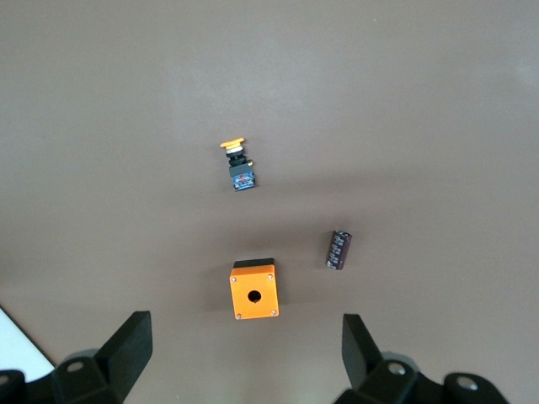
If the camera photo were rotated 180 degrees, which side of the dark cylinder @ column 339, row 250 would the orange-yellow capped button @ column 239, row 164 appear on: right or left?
right

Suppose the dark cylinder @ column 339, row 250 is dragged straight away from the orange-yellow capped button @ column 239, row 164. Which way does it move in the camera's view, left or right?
right

